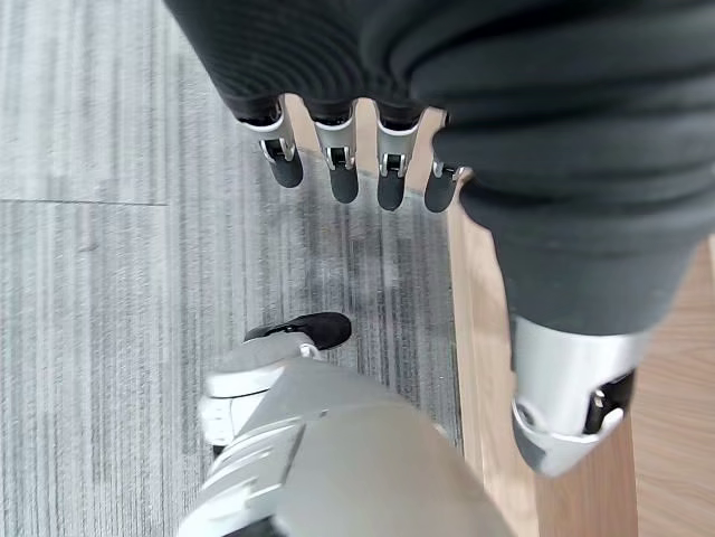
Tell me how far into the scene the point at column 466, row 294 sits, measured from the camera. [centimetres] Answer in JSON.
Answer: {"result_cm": 66.2}
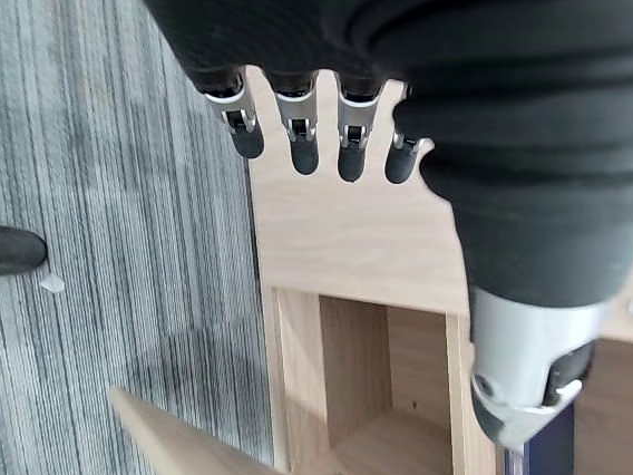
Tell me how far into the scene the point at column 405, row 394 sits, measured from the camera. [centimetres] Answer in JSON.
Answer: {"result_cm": 87.0}
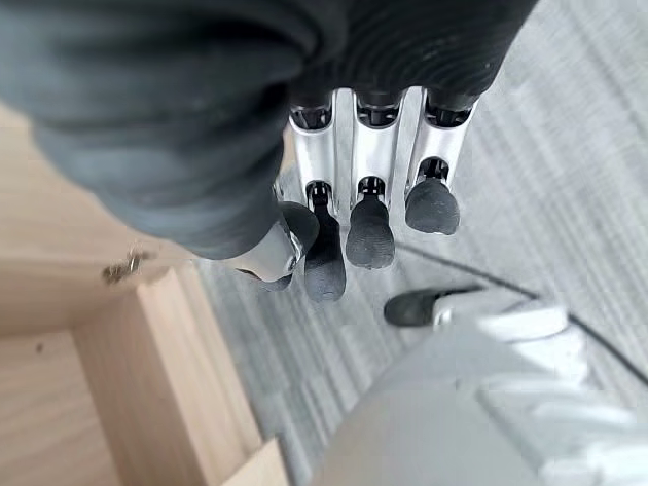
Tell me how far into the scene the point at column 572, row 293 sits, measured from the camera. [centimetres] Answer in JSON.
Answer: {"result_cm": 53.2}
